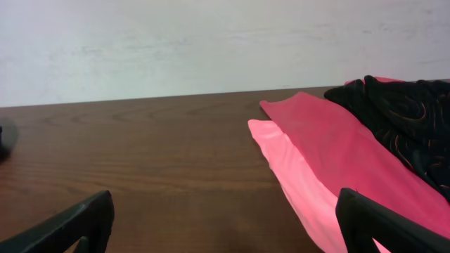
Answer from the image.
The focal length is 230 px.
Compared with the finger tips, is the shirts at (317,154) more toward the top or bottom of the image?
Top
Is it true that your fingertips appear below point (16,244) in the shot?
No
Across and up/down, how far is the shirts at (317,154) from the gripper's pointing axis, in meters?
Right: 0.144 m, down: 0.116 m
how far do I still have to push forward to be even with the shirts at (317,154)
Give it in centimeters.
23.1 cm
